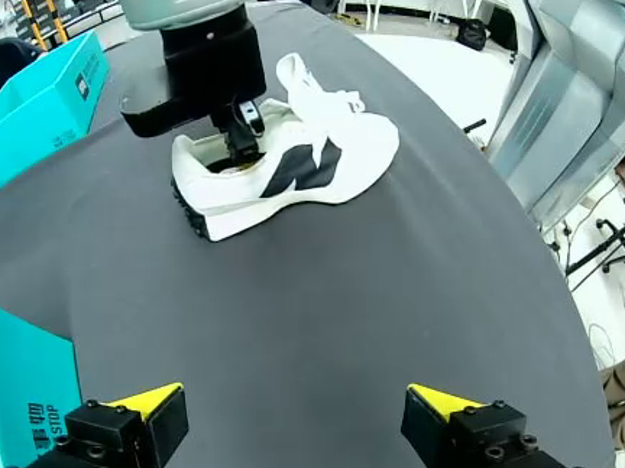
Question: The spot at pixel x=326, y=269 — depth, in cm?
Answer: Its depth is about 32.9 cm.

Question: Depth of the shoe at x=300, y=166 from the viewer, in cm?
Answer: It's roughly 31.6 cm from the lens.

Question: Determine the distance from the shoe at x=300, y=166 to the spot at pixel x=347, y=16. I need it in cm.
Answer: They're about 340.2 cm apart.

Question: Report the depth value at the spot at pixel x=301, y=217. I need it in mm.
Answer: Somewhere near 363 mm.

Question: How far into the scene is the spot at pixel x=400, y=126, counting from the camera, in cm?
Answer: About 47.3 cm from the camera.

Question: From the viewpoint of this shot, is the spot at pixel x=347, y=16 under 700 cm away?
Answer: yes

